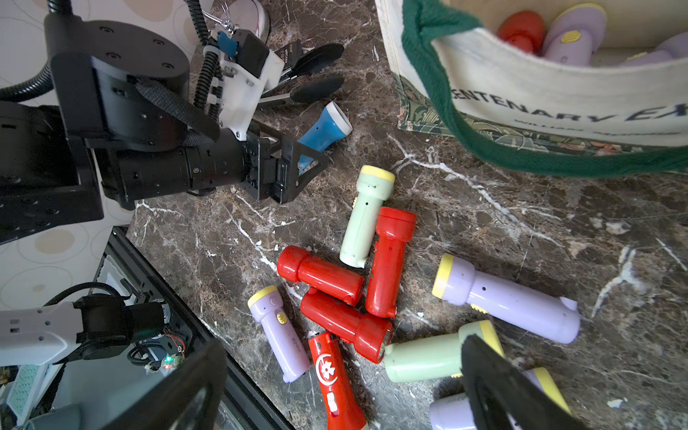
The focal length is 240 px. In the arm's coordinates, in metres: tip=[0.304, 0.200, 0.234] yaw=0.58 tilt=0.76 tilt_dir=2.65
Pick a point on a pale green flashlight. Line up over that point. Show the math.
Pale green flashlight: pixel (376, 180)
Going straight down, the gripper lands at: (420, 291)
Offset right in the picture: about -0.039 m
Offset up in the picture: about 0.123 m
Picture right, in the arm's axes = (cos(yaw), sin(yaw)) = (cos(0.58), sin(0.58)) = (0.836, 0.548)
Picture up, in the arm's axes = (-sin(yaw), cos(yaw)) = (-0.548, 0.836)
Move = offset right * picture right + offset up * picture up = -0.039 * (0.836, 0.548) + 0.123 * (-0.548, 0.836) = (-0.100, 0.081) m
Target = tip + move = (0.304, 0.200) + (-0.100, 0.081) = (0.204, 0.281) m
Distance to move = sqrt((-0.100)^2 + 0.081^2) = 0.129 m
Lined up already (within 0.02 m)? 0.129 >= 0.02, so no
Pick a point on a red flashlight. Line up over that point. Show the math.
Red flashlight: pixel (395, 226)
Going straight down, the gripper lands at: (420, 291)
Offset right in the picture: about -0.018 m
Offset up in the picture: about 0.071 m
Picture right, in the arm's axes = (cos(yaw), sin(yaw)) = (cos(0.58), sin(0.58)) = (0.836, 0.548)
Picture up, in the arm's axes = (-sin(yaw), cos(yaw)) = (-0.548, 0.836)
Move = offset right * picture right + offset up * picture up = -0.018 * (0.836, 0.548) + 0.071 * (-0.548, 0.836) = (-0.054, 0.049) m
Target = tip + move = (0.304, 0.200) + (-0.054, 0.049) = (0.250, 0.249) m
Distance to move = sqrt((-0.054)^2 + 0.049^2) = 0.073 m
Lined up already (within 0.02 m)? 0.073 >= 0.02, so no
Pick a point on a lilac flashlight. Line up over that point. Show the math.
Lilac flashlight: pixel (266, 302)
Going straight down, the gripper lands at: (420, 291)
Offset right in the picture: about -0.207 m
Offset up in the picture: about -0.021 m
Picture right, in the arm's axes = (cos(yaw), sin(yaw)) = (cos(0.58), sin(0.58)) = (0.836, 0.548)
Picture up, in the arm's axes = (-sin(yaw), cos(yaw)) = (-0.548, 0.836)
Move = offset right * picture right + offset up * picture up = -0.207 * (0.836, 0.548) + (-0.021) * (-0.548, 0.836) = (-0.162, -0.131) m
Target = tip + move = (0.304, 0.200) + (-0.162, -0.131) = (0.142, 0.069) m
Distance to move = sqrt((-0.162)^2 + (-0.131)^2) = 0.208 m
Lined up already (within 0.02 m)? 0.208 >= 0.02, so no
